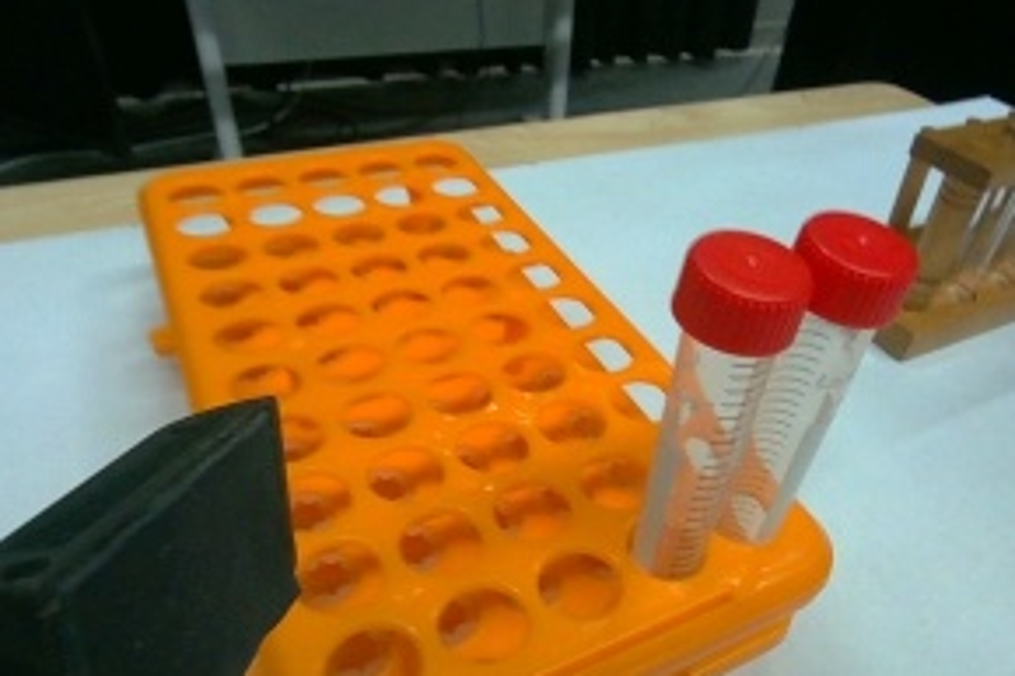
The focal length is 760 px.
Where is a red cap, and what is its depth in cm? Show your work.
Location: (740, 299)
Opposite edges: (684, 273), (799, 315)
Span in pixels = sqrt((799 - 684)^2 + (315 - 273)^2) = 122 px
Real span: about 1.9 cm
Depth = focal length * real span / span in pixels = 760 * 1.9 / 122 = 11.8 cm
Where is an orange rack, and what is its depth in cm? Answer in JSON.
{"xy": [379, 302], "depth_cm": 23.4}
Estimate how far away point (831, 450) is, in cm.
27.1
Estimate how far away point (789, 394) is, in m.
0.142
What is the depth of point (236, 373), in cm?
20.0
